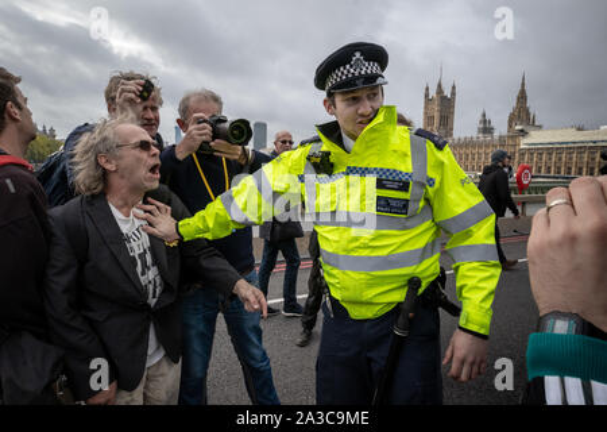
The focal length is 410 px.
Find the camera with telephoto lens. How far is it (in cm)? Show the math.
Location: (227, 131)
Edge pixels: (201, 143), (251, 130)
Apparent size = √((251 - 201)² + (143 - 130)²) = 52 px
Physical size ≈ 20.2 cm
Depth = focal length × physical size / apparent size = 410 × 20.2 / 52 = 159.3 cm
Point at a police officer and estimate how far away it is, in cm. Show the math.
Location: (375, 236)
Edge pixels: (316, 72), (440, 401)
Apparent size = √((440 - 316)² + (401 - 72)²) = 352 px
Physical size ≈ 114.7 cm
Depth = focal length × physical size / apparent size = 410 × 114.7 / 352 = 133.6 cm
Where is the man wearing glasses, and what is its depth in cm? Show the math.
Location: (123, 273)
Edge pixels: (115, 119), (131, 402)
Apparent size = √((131 - 115)² + (402 - 119)²) = 283 px
Physical size ≈ 92.5 cm
Depth = focal length × physical size / apparent size = 410 × 92.5 / 283 = 134.0 cm
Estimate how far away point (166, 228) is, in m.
1.430
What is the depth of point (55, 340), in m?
1.202
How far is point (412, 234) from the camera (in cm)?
130.7
